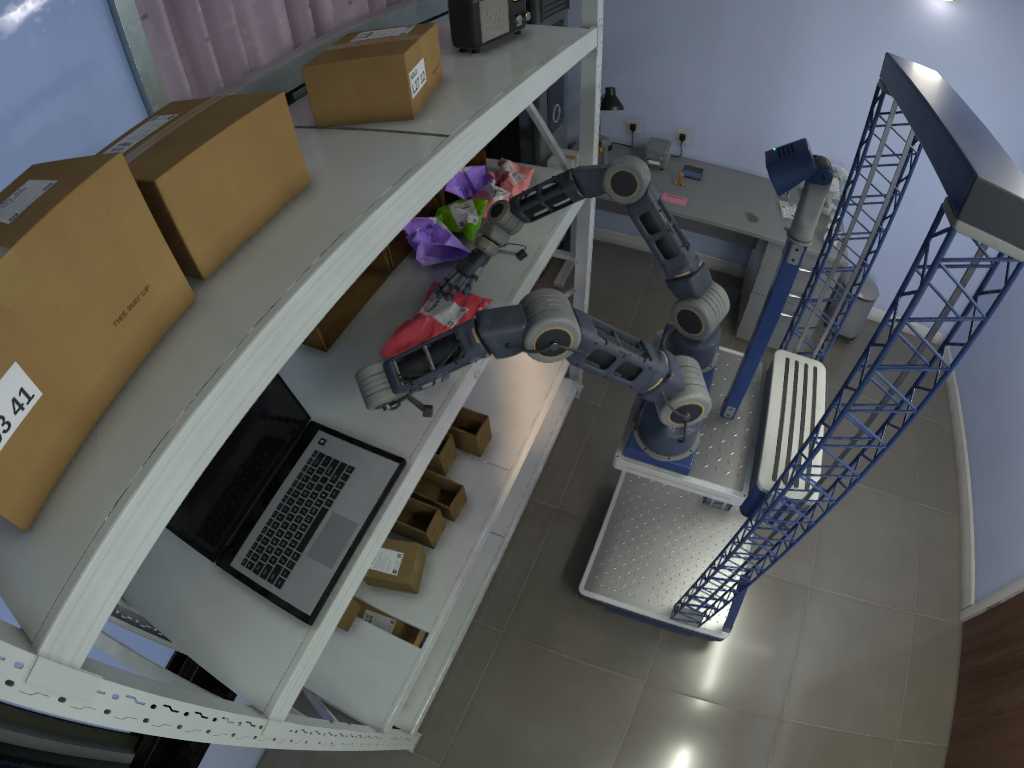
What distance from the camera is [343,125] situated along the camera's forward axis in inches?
34.42

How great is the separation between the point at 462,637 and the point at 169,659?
3.538ft

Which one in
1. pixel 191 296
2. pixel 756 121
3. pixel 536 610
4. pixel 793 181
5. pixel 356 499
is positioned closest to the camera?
pixel 191 296

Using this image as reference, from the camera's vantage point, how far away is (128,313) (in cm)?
48.4

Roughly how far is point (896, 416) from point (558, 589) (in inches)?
84.33

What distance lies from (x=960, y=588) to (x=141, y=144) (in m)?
3.297

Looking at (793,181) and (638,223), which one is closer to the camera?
(793,181)

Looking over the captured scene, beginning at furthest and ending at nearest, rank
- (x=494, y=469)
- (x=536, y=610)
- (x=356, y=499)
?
1. (x=536, y=610)
2. (x=494, y=469)
3. (x=356, y=499)

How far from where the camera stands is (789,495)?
1.043m

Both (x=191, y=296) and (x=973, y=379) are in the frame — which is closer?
(x=191, y=296)

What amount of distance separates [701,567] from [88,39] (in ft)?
7.919

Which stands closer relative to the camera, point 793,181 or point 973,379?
point 793,181

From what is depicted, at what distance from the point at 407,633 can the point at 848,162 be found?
10.100 ft

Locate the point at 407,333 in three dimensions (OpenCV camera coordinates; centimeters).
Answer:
(-24.7, -12.0, 123.1)

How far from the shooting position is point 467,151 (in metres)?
0.846

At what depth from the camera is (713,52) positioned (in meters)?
2.206

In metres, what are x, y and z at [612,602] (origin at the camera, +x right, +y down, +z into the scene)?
(0.376, 0.817, 1.837)

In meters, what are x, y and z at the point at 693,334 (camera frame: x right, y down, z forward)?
(0.436, -0.119, 1.216)

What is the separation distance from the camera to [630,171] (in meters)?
1.054

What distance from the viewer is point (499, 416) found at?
1996mm

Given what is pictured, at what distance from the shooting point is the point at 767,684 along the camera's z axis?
1717mm

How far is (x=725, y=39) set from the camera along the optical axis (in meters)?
2.124

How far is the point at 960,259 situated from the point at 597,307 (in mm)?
2616
